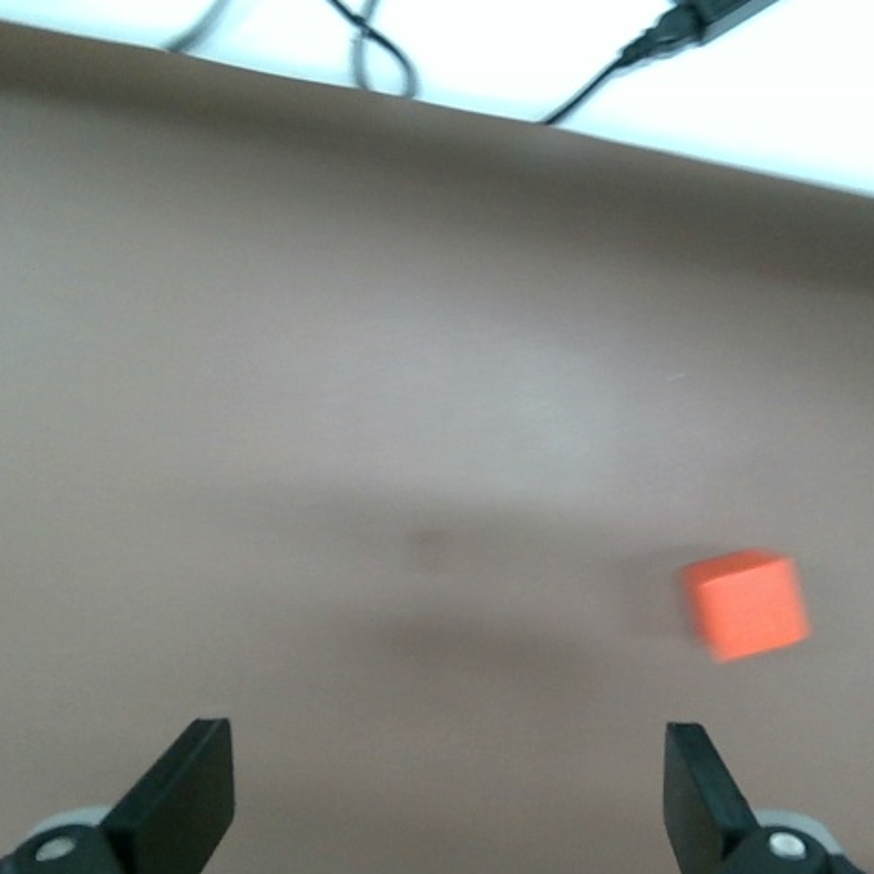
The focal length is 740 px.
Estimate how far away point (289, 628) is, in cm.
47.5
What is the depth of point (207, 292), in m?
0.466
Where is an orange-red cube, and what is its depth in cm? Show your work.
Position in the image: (746, 600)
Opposite edges: (695, 616), (799, 589)
Size in pixels = sqrt((799 - 695)^2 + (616 - 589)^2) = 107 px
Physical size: about 6.2 cm
Depth = focal length * physical size / size in pixels = 740 * 6.2 / 107 = 42.9 cm
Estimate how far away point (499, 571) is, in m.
0.473
